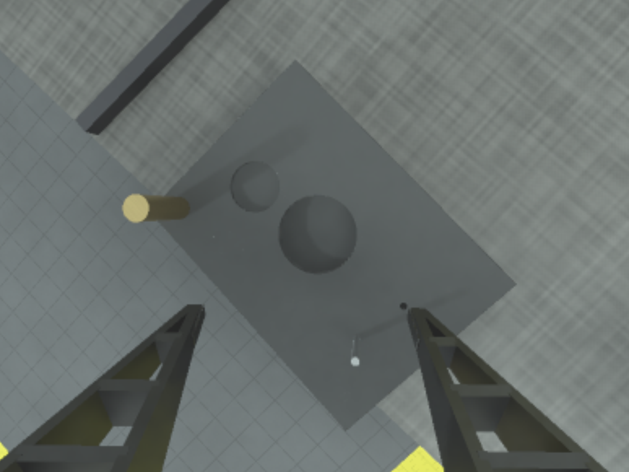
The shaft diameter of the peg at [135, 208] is 0.014 metres.
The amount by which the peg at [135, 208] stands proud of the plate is 0.045 metres.
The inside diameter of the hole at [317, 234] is 0.046 metres.
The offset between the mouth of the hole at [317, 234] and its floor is 0.009 metres.
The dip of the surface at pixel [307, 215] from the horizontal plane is 0°.
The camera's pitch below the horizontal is 81°.
